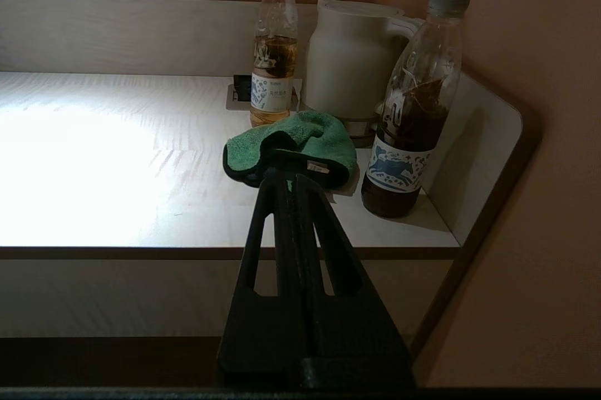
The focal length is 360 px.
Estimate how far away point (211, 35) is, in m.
0.735
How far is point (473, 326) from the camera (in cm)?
41.0
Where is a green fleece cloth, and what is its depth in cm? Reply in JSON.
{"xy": [303, 145], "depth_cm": 47.7}
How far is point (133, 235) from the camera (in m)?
0.384
